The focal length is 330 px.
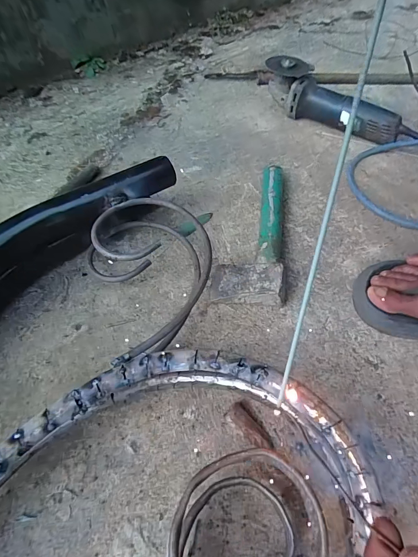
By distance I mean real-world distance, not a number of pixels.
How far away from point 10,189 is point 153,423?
18.60 inches

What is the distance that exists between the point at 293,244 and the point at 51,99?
65.8 centimetres

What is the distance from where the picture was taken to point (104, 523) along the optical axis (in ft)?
0.951

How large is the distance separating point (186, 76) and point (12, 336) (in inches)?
28.63

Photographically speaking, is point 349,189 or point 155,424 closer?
point 155,424

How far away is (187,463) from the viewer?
0.316 m

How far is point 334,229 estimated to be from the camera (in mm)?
497

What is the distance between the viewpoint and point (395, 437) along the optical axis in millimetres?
329

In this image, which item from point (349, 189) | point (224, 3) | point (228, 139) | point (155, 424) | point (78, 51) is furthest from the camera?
point (224, 3)

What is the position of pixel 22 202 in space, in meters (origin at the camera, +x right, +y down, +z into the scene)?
(-0.310, -0.125, 0.542)

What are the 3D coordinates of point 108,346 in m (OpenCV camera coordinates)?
(-0.120, 0.081, 0.389)

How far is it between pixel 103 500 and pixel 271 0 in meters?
1.511

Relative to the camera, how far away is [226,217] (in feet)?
1.692

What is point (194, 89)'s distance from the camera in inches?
30.33

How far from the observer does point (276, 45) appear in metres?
0.940

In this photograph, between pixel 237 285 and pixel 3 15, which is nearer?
pixel 237 285

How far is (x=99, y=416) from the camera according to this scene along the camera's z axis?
342 millimetres

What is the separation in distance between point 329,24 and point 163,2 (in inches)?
21.61

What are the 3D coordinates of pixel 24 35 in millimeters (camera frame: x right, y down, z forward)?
(-396, -524, 703)

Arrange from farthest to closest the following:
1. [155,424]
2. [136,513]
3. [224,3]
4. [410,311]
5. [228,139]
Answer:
[224,3], [228,139], [410,311], [155,424], [136,513]

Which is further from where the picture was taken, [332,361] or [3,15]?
[3,15]

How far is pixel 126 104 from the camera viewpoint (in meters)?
0.733

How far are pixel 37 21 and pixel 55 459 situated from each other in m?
0.855
